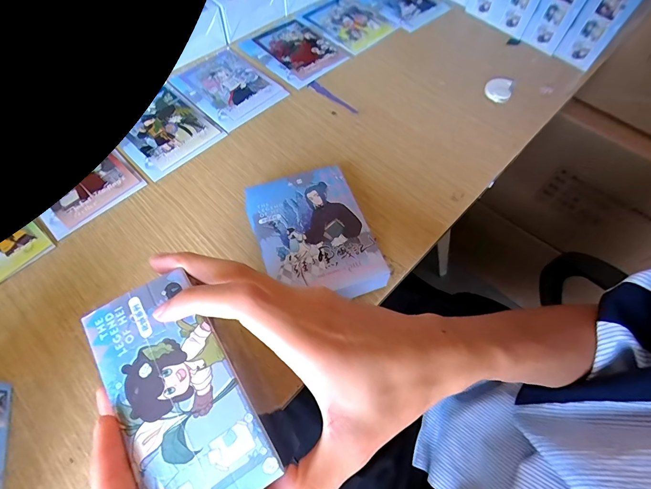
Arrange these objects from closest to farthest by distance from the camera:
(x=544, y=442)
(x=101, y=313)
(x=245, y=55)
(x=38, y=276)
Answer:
(x=101, y=313), (x=544, y=442), (x=38, y=276), (x=245, y=55)

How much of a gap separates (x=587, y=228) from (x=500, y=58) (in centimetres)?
43.7

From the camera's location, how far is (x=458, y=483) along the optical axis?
364 mm

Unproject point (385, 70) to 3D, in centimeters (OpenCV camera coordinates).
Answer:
(8.7, -25.1, 48.0)

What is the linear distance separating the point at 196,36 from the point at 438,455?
0.63 meters

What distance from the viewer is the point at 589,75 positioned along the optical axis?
1.614 ft

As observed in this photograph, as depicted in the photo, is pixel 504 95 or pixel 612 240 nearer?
pixel 504 95

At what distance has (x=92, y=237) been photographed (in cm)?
35.8

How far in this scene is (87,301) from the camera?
1.071 ft

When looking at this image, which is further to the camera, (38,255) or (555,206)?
(555,206)

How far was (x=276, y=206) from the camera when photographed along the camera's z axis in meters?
0.35

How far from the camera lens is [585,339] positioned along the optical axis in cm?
26.7

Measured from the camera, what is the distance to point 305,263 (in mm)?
316

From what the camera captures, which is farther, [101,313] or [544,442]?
[544,442]

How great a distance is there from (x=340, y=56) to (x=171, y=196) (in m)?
0.32

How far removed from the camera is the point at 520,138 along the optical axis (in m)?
0.41

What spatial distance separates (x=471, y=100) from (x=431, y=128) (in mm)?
74

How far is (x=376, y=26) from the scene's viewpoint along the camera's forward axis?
529mm

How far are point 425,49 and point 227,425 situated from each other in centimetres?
52.8

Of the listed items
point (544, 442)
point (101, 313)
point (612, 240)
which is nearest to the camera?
point (101, 313)

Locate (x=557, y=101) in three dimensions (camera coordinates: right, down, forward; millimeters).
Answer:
(325, -200, 466)

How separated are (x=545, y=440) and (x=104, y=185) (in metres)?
0.52

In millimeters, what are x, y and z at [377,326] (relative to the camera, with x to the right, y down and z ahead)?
(29, 46, 187)
